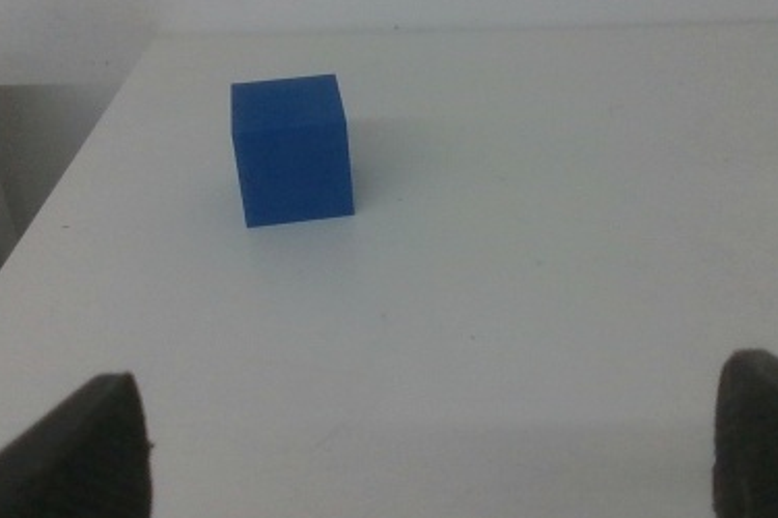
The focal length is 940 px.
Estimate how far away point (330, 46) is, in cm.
64.4
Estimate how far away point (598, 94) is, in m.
0.558
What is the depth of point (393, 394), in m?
0.350
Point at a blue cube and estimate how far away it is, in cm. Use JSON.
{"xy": [291, 127], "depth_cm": 42.2}
